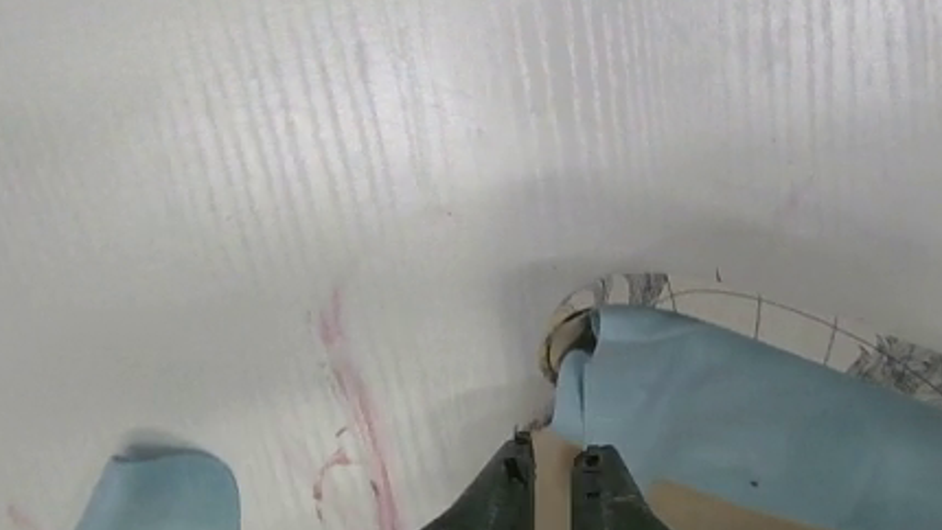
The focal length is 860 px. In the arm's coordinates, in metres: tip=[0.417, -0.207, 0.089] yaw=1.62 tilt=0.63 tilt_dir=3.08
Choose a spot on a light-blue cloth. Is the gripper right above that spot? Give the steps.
Light-blue cloth: pixel (710, 410)
Going straight down, the gripper lands at: (553, 388)
Error right in the image ≈ 0.038 m
Error up in the image ≈ -0.008 m
Image right, in the arm's axes = (cos(yaw), sin(yaw)) = (cos(1.62), sin(1.62)) = (-0.049, 0.999)
Image up, in the arm's axes = (-sin(yaw), cos(yaw)) = (-0.999, -0.049)
Move = error right × image right + error up × image up = 0.038 × (-0.049, 0.999) + (-0.008) × (-0.999, -0.049) = (0.006, 0.038) m
New position = tip + move = (0.417, -0.207) + (0.006, 0.038) = (0.423, -0.169) m
Distance to move = √(0.006² + 0.038²) = 0.038 m
Lined up (within 0.02 m)? 0.038 ≥ 0.02, so no
